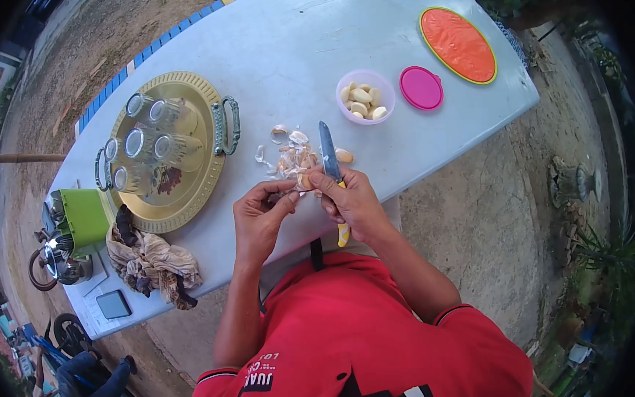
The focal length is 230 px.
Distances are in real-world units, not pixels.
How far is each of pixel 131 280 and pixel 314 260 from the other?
42.0 centimetres

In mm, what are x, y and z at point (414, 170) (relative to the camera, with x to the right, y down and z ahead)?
(183, -54, 397)

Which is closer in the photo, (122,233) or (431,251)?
(122,233)

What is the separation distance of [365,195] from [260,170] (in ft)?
0.614

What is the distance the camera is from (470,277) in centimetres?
104.2

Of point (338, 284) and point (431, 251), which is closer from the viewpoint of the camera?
point (338, 284)

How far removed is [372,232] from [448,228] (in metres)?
0.974

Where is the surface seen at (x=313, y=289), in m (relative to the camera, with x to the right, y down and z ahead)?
(-0.007, 0.161, 0.377)

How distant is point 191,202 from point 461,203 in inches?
48.43

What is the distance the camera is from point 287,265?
0.500 metres

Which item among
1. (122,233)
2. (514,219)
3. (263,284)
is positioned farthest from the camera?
(514,219)

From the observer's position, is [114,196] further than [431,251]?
No

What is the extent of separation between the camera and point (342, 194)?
0.307m

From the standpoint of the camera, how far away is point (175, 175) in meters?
0.382

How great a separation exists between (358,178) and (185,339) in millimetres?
1543

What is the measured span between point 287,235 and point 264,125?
0.199 metres

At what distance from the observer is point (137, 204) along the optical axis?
14.96 inches

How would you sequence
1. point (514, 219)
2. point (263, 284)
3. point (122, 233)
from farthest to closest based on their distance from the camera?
point (514, 219) > point (263, 284) > point (122, 233)

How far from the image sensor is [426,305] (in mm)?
310

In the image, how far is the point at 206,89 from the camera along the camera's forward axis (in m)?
0.349

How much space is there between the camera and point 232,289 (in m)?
0.305

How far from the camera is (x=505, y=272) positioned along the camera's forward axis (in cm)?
103.2

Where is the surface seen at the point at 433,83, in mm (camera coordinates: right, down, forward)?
(238, -236, 376)
